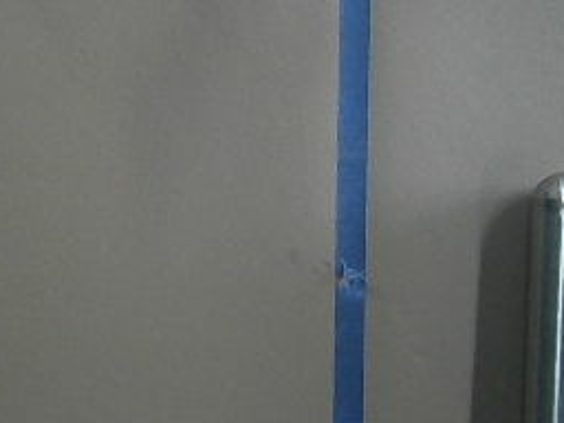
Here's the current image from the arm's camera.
Where along the depth axis is the point at (501, 155), counting from the camera? (Unit: millimetres) Roughly is fine. Number only. 343
I need the actual distance from the point at (501, 155) to the point at (12, 239), not the on-screen one. (Unit: millimetres) Roughly is fine. Number only. 163
What's the range from the camera to the point at (254, 280)? (Unit: millimetres) Roughly is fine. Number only. 340
